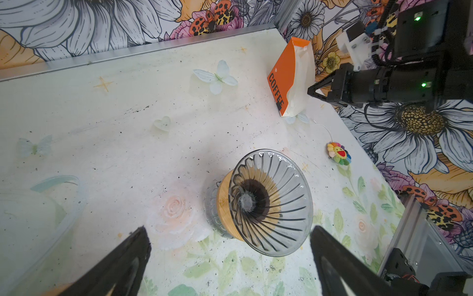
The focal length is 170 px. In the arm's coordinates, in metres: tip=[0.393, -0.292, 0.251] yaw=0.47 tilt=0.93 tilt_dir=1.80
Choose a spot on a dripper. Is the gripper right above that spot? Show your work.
Dripper: at (271, 202)
Spot straight below the gripper: (187, 229)
Offset right in the picture ~ 0.104 m
Offset up in the picture ~ 0.033 m
Picture right, in the arm's axes = (cos(yaw), sin(yaw)) = (cos(0.47), sin(0.47)) = (0.892, 0.453)
Picture up, in the arm's axes = (-sin(yaw), cos(yaw)) = (-0.453, 0.892)
Move = offset right * picture right + offset up * picture up = 0.104 * (0.892, 0.453) + 0.033 * (-0.453, 0.892) = (0.078, 0.077) m
New position = tip + move = (0.393, -0.292) + (0.078, 0.077) = (0.471, -0.215) m
Distance to move = sqrt(0.078**2 + 0.077**2) = 0.110 m
Lined up (within 0.02 m)? 0.110 >= 0.02, so no
